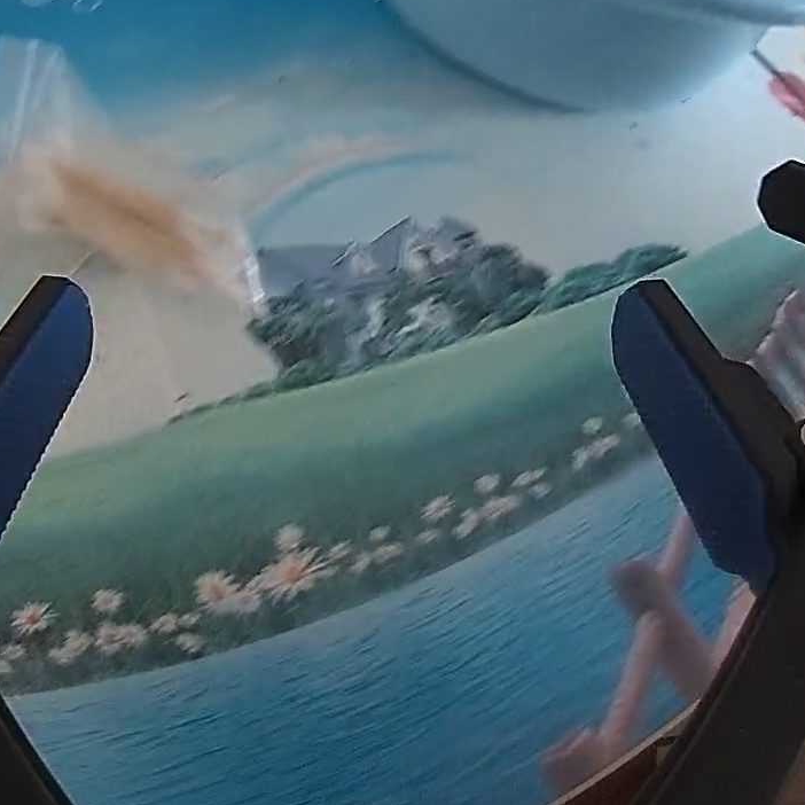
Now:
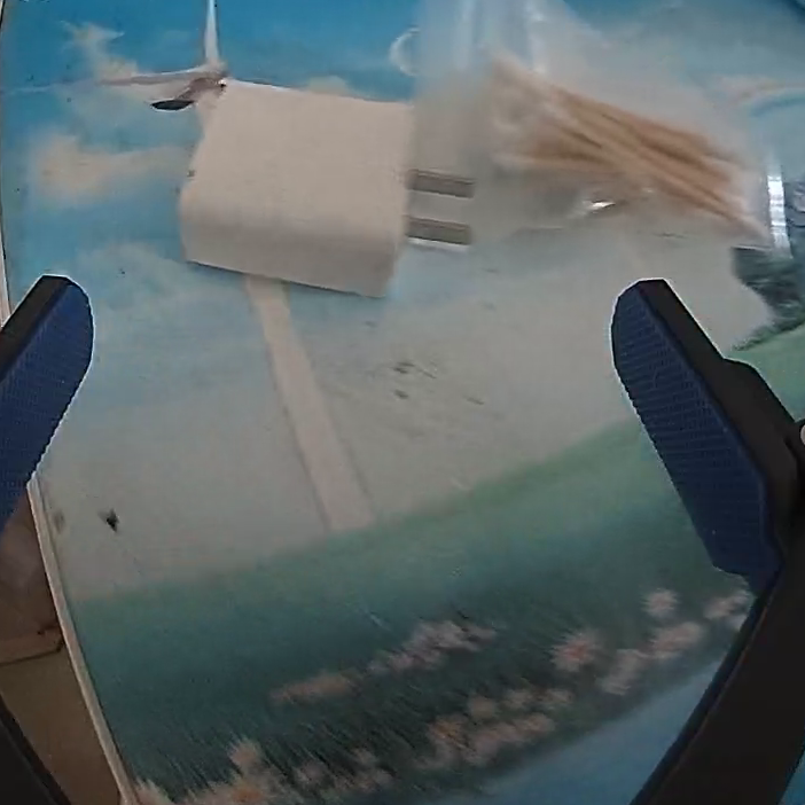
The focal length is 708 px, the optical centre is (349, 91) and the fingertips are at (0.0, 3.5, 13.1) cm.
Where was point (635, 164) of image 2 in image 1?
[103, 230]
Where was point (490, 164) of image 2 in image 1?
[13, 228]
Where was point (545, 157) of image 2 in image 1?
[47, 223]
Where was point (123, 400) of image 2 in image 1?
out of view
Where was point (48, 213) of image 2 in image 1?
out of view
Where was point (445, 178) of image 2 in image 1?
out of view
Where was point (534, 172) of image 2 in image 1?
[44, 235]
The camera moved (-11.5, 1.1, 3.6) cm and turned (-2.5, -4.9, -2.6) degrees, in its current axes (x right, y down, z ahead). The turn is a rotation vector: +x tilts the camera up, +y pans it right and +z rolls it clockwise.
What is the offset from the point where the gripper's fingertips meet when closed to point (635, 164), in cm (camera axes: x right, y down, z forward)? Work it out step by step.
In image 1: (103, 230)
Lens distortion: large, but it has little effect on this depth
Without the rotation = (103, 230) rotated by (2.5, 4.9, 2.6) degrees = (165, 185)
Disparity in x = 165 − 635 = -470 px
Pixels from centre = 165 − 349 = -184 px
Depth = (focal length × move right − pixels from centre × move ahead) ÷ disparity = (708 × (-11.5) − (-184) × 3.6) ÷ (-470) = (-8142 − (-662.4)) ÷ (-470) = -7479.6 ÷ (-470) = 15.9 cm
Right of the camera ≈ 6.9 cm
Down from the camera ≈ 1.7 cm
From the fingertips = (right, down, depth) − fingertips = (6.9, 1.7, 15.9) − (0.0, 3.5, 13.1) = (6.9, -1.8, 2.8) cm
Between the fingers? no
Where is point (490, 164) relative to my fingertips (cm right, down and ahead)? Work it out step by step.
In image 1: (13, 228)
Lens distortion: too large to triangulate
Depth ≈ 15.9 cm
Right of the camera = (x − centre x) × depth ÷ focal length = (490 − 349) × 15.9 ÷ 708 = 3.2 cm
Down from the camera = (y − centre y) × depth ÷ focal length = (164 − 91) × 15.9 ÷ 708 = 1.6 cm
From the fingertips = (right, down, depth) − fingertips = (3.2, 1.6, 15.9) − (0.0, 3.5, 13.1) = (3.2, -1.9, 2.8) cm
Between the fingers? no
